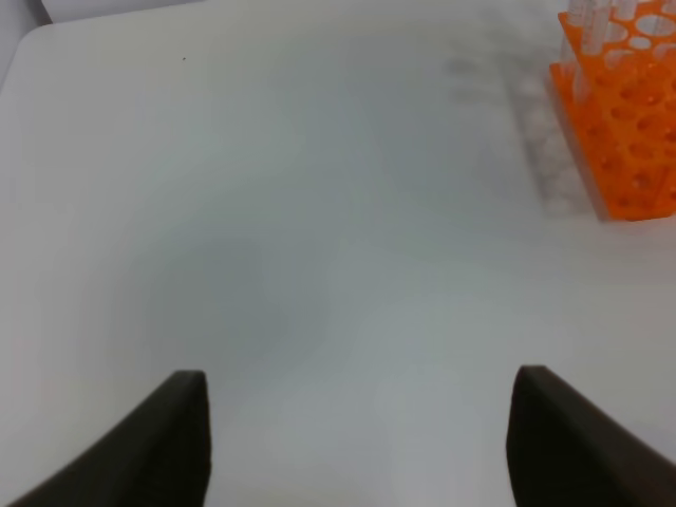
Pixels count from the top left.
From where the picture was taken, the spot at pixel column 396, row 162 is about 41.9cm away.
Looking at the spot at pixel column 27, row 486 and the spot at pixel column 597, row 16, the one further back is the spot at pixel column 597, row 16.
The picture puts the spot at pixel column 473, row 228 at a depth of 37.6cm.
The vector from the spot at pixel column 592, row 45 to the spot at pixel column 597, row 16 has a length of 1.6cm.
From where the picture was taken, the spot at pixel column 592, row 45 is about 35.9cm away.
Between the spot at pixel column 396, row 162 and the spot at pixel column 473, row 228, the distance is 7.5cm.
